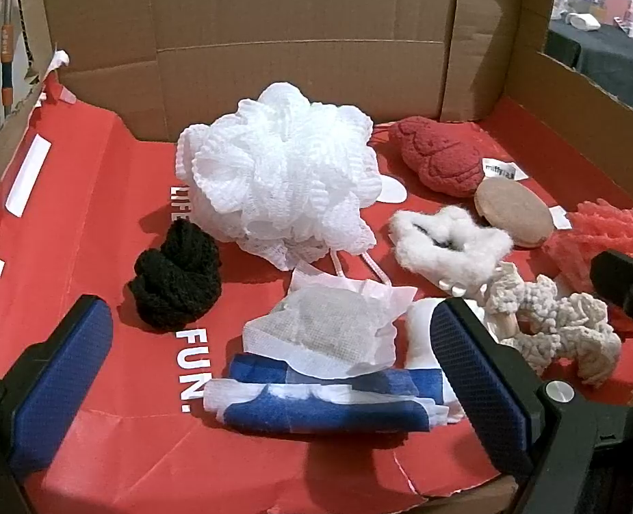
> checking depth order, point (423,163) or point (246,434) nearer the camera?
point (246,434)
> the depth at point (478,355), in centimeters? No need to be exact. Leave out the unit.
9
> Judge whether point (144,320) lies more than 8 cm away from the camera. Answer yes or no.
Yes
